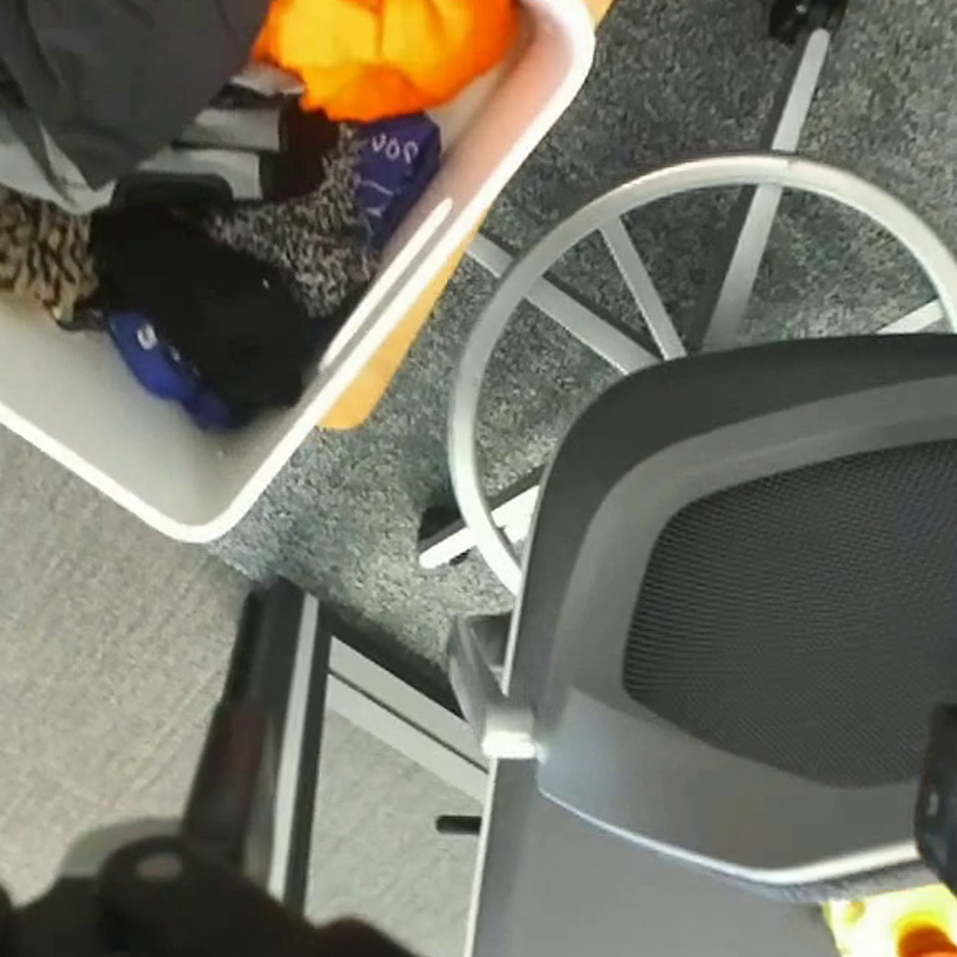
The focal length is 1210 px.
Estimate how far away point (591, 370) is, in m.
1.41
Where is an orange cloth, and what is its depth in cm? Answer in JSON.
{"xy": [386, 38], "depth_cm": 57.7}
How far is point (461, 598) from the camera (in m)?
1.55
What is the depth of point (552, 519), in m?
0.65
